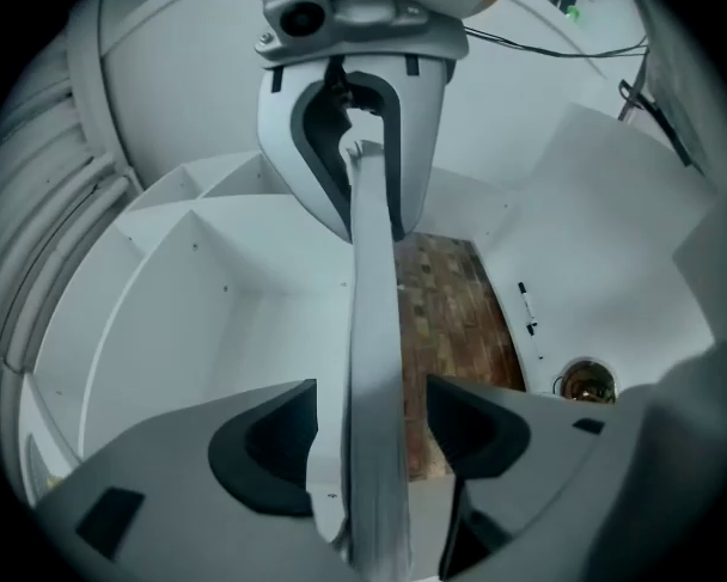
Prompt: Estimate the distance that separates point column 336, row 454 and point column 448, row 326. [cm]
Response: Roughly 42.4 centimeters.

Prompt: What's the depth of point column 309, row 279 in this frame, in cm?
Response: Roughly 38.3 centimeters.

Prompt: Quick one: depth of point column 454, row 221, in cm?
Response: Roughly 58.0 centimeters.

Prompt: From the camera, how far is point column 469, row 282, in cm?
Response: Roughly 60.2 centimeters.

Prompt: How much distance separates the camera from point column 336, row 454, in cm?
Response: Roughly 25.1 centimeters.

